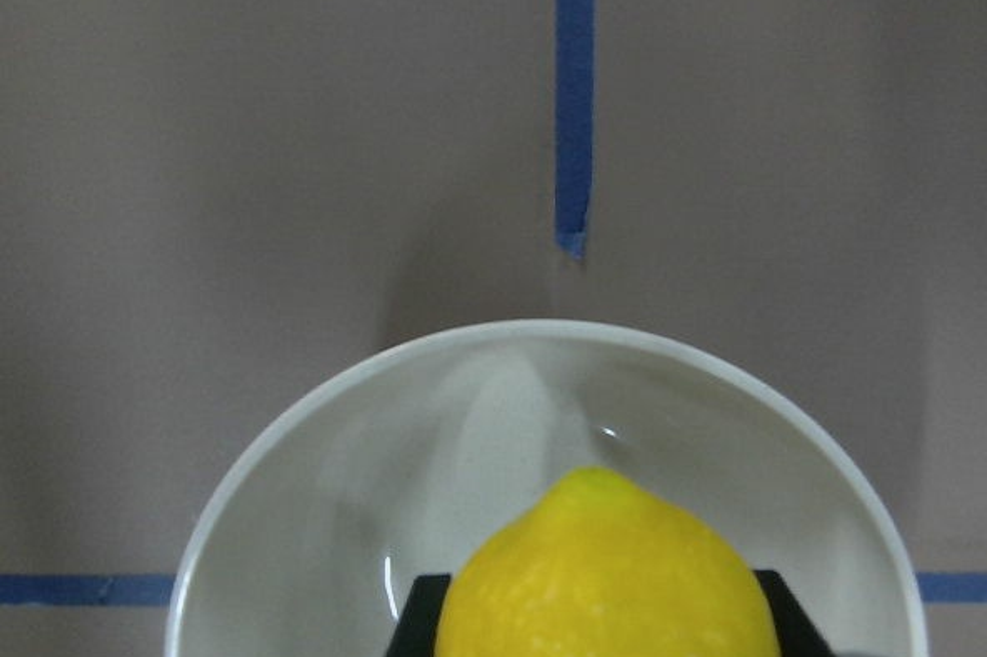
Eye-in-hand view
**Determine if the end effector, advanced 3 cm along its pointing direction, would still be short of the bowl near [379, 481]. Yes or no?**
yes

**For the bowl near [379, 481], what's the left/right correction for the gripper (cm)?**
left: 5.5 cm

